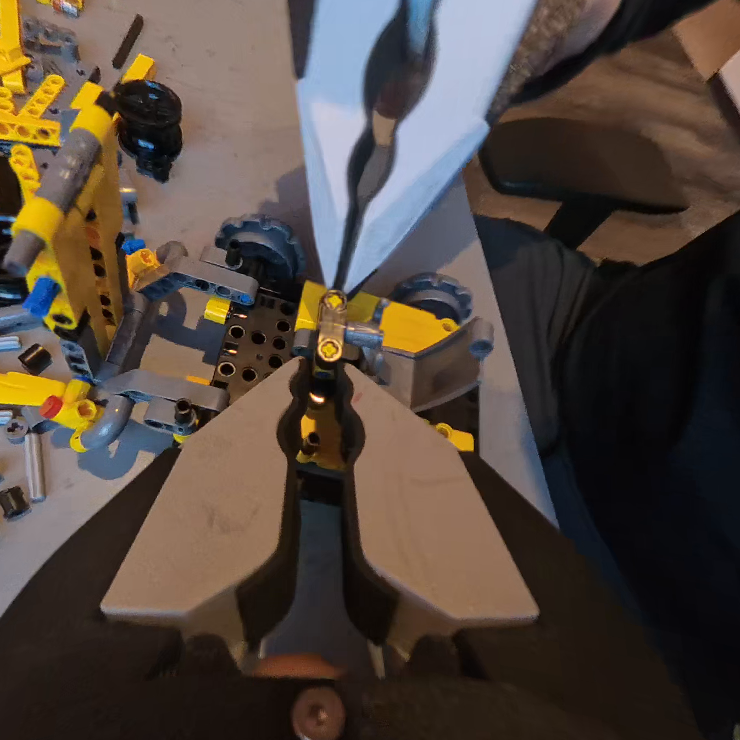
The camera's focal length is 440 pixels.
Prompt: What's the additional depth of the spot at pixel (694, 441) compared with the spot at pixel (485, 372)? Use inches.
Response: 1.4 inches.

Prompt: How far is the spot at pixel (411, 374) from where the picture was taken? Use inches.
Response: 6.3 inches.

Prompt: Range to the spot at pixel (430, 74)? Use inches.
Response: 5.5 inches.

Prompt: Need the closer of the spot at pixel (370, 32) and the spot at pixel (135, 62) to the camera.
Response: The spot at pixel (370, 32).

